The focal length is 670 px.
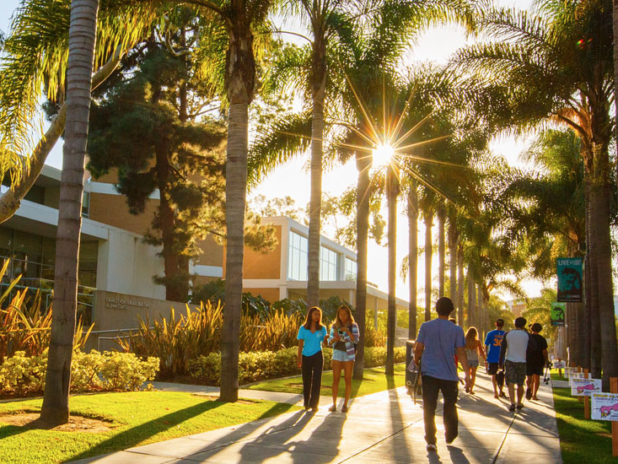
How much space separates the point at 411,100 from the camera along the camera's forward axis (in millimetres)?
20725

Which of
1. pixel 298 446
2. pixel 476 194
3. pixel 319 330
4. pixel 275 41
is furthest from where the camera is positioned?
pixel 476 194

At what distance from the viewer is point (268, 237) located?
32715mm

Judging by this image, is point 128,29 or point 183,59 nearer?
point 128,29

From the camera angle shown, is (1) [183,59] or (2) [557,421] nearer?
(2) [557,421]

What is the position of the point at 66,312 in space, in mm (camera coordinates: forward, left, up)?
(8158, 2976, -987)

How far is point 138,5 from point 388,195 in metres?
13.7

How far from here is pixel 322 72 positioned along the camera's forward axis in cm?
1766

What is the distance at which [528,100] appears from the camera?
17886 mm

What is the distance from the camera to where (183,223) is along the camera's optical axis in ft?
97.2

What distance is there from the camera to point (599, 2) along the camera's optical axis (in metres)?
16.2

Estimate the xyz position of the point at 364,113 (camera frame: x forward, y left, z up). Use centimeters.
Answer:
(1991, -166, 354)

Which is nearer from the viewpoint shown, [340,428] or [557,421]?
[340,428]

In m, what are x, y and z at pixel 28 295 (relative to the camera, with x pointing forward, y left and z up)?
(20.20, 8.52, -1.93)

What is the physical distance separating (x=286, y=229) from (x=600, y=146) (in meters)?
31.7

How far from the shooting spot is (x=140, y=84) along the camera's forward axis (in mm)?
27549

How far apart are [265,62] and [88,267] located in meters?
16.6

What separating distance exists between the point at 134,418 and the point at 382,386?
994cm

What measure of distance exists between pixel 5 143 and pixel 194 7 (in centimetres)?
474

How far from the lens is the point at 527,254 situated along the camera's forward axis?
38.4 metres

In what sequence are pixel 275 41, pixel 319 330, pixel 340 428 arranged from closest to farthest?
pixel 340 428 → pixel 319 330 → pixel 275 41

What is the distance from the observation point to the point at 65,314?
26.8 ft

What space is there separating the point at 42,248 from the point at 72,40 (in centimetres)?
2427
